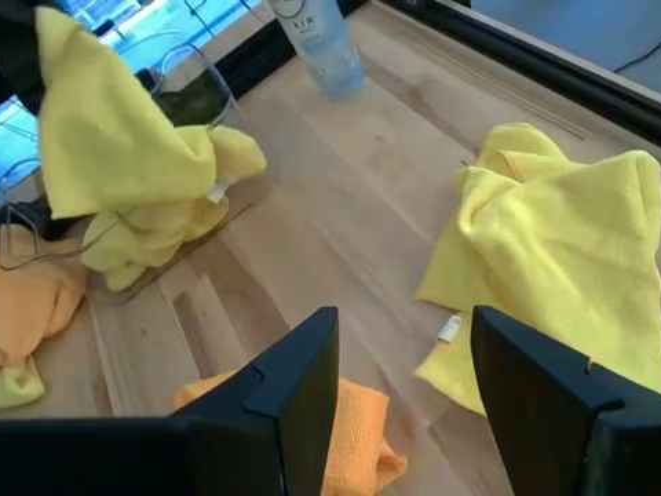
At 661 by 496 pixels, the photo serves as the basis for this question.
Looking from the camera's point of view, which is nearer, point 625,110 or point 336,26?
point 625,110

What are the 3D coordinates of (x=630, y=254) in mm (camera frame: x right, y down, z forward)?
(190, 4, 266)

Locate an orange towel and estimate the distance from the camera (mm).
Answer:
(354, 427), 267 mm

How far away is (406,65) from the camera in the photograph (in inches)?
19.50

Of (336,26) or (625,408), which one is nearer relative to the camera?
(625,408)

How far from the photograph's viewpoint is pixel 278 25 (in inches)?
24.37

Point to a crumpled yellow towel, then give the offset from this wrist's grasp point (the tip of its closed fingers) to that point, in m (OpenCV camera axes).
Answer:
(568,262), offset (0.138, -0.009, 0.176)

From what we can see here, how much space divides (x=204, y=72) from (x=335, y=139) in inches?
10.11

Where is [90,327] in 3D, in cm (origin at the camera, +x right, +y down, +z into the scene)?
(-25.0, 8.3, 48.9)

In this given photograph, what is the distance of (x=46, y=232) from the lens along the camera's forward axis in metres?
0.525

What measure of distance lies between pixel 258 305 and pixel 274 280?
2.7cm

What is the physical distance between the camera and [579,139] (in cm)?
35.9

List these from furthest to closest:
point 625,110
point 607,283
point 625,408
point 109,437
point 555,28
1. point 555,28
2. point 625,110
3. point 607,283
4. point 625,408
5. point 109,437

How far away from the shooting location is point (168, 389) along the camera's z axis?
40.6 cm

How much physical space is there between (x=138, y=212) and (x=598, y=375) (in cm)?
42.9

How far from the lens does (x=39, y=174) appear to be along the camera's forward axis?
702 millimetres

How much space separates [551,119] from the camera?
38.0 cm

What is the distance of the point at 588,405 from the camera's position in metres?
0.058

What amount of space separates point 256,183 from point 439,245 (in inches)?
8.97
